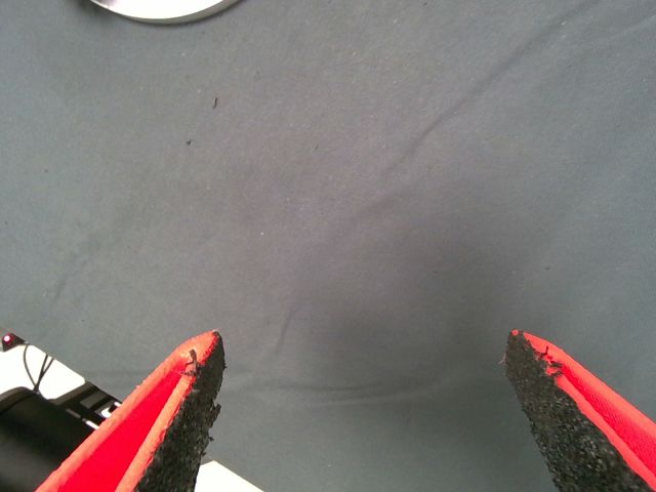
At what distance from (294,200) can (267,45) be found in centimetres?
6.9

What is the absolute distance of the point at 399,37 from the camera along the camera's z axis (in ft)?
0.55

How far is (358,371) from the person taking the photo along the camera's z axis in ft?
0.67

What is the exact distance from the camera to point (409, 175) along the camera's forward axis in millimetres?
179

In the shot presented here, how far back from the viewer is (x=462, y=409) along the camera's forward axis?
7.88 inches

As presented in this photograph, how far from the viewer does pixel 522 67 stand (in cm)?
16.4

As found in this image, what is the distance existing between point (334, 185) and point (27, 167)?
0.526 feet

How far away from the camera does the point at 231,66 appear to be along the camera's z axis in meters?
0.18

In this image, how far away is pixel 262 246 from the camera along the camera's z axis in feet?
0.64

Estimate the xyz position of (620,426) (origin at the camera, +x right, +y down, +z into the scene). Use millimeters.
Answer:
(49, 29, 66)

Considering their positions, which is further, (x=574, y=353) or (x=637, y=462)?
(x=574, y=353)

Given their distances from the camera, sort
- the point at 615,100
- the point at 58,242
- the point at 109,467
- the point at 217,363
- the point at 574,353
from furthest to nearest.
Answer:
1. the point at 58,242
2. the point at 574,353
3. the point at 615,100
4. the point at 217,363
5. the point at 109,467

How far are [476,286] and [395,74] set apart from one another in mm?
103

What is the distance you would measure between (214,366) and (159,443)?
0.079 ft

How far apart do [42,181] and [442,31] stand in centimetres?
20.8

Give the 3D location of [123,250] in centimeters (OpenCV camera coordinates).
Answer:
(-10.8, -0.2, 20.5)

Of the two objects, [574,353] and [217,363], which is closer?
[217,363]

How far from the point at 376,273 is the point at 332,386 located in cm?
6.6

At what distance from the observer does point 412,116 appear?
17.4 centimetres

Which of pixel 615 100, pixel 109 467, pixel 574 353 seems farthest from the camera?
pixel 574 353

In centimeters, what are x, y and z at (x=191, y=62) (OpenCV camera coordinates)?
(-6.4, -8.8, 17.9)

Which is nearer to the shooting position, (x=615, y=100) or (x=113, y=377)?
(x=615, y=100)

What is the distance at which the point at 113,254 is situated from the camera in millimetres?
207
